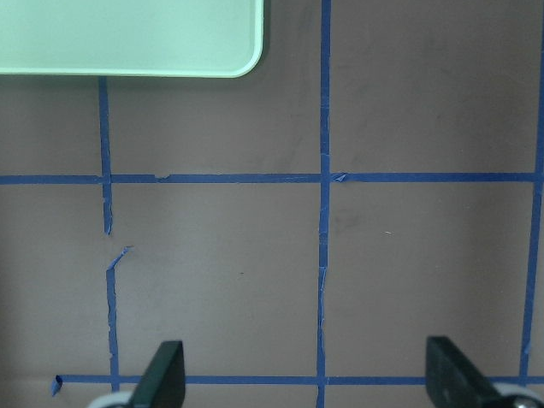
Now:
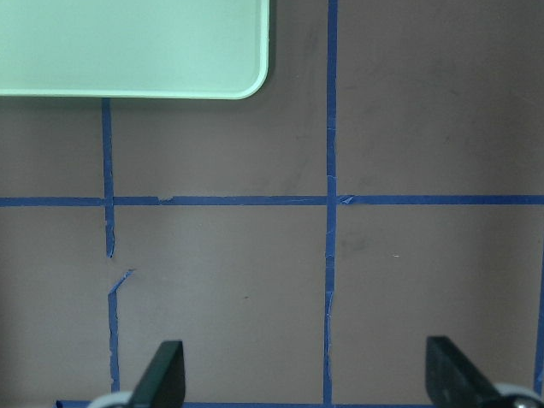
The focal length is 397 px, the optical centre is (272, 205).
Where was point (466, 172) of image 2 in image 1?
[457, 150]
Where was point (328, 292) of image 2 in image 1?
[321, 267]
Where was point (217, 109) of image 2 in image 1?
[213, 88]
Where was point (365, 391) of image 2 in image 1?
[357, 364]
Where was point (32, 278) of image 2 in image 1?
[32, 255]
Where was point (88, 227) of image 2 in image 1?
[86, 205]
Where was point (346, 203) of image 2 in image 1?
[340, 180]
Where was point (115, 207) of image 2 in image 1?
[113, 185]
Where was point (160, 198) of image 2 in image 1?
[157, 176]
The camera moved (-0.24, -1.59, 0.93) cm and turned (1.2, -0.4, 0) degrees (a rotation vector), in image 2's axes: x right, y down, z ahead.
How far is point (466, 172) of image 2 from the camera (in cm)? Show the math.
Match in image 1: (457, 150)
Lens distortion: small
Without the rotation = (457, 150) rotated by (-1.2, 0.4, 0) degrees = (460, 158)
Disparity in y = 158 - 172 = -14 px
Pixels from centre = 158 - 205 = -47 px
Depth = (focal length * move down - pixels from centre * move ahead) / disparity = (397 * (-1.59) - (-47) * 0.93) / (-14) = (-631.23 - (-43.71)) / (-14) = -587.52 / (-14) = 42.0 cm
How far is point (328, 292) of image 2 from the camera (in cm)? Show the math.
Match in image 1: (321, 267)
Lens distortion: small
Without the rotation = (321, 267) rotated by (-1.2, 0.4, 0) degrees = (324, 276)
Disparity in y = 276 - 292 = -16 px
Pixels from centre = 276 - 205 = 71 px
Depth = (focal length * move down - pixels from centre * move ahead) / disparity = (397 * (-1.59) - 71 * 0.93) / (-16) = (-631.23 - 66.03) / (-16) = -697.26 / (-16) = 43.6 cm
